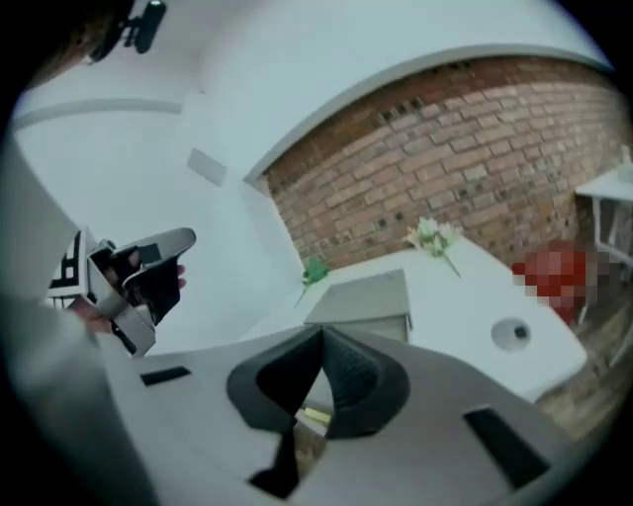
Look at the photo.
<question>Give the 3D distance separating point (268, 148) and the box seen at (368, 297). I need it in inches.</question>
<answer>28.7</answer>
<question>Tell me the distance between the camera and point (289, 268). I need it in inches.</question>
<answer>32.1</answer>
<question>Estimate how far from the lens the box seen at (368, 297) is. I need it in inches.</question>
<answer>13.0</answer>
<question>depth from camera for point (211, 157)
I need it in inches.</question>
<answer>23.0</answer>
<question>Give me the direct distance from point (417, 148) to point (340, 264). I need it in inches.</question>
<answer>25.5</answer>
